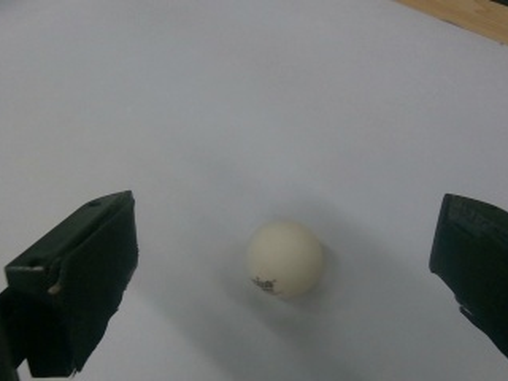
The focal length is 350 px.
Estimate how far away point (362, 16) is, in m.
0.321
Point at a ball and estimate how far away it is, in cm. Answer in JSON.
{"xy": [283, 259], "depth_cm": 16.4}
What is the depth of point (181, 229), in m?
0.213
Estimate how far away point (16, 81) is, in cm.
28.0
